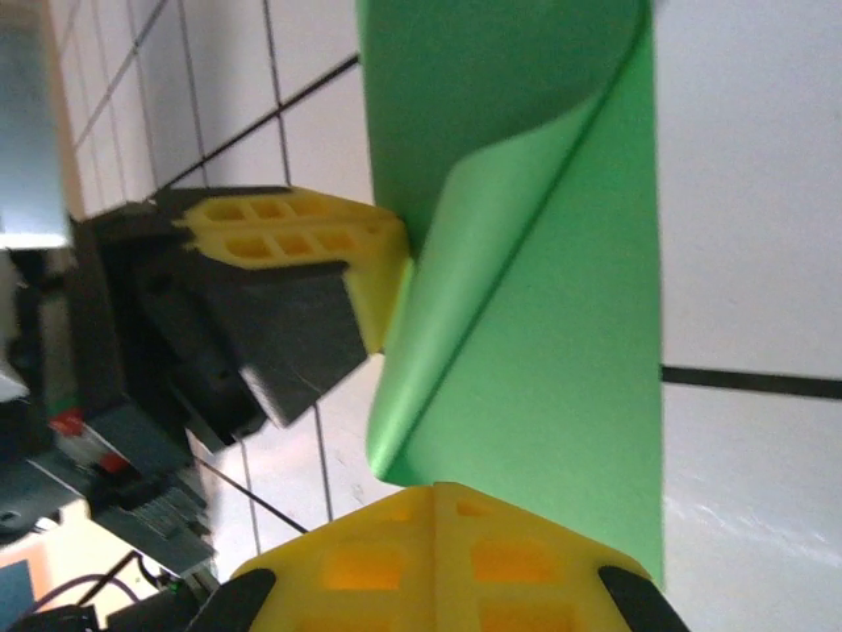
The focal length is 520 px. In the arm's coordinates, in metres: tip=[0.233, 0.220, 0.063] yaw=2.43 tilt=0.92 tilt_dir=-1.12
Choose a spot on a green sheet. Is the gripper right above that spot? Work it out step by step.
Green sheet: at (513, 128)
Where the gripper would land: (598, 440)
Gap right in the image ≈ -0.024 m
Gap up in the image ≈ 0.077 m
Image right, in the arm's axes = (cos(yaw), sin(yaw)) = (cos(2.43), sin(2.43)) = (-0.757, 0.653)
Image up, in the arm's axes = (-sin(yaw), cos(yaw)) = (-0.653, -0.757)
Move = gap right * image right + gap up * image up = -0.024 * (-0.757, 0.653) + 0.077 * (-0.653, -0.757) = (-0.032, -0.074) m
Goal = tip + move = (0.233, 0.220) + (-0.032, -0.074) = (0.201, 0.146) m
Length of the move = sqrt((-0.032)^2 + (-0.074)^2) = 0.081 m
Lined up (within 0.02 m)? 0.081 >= 0.02, so no
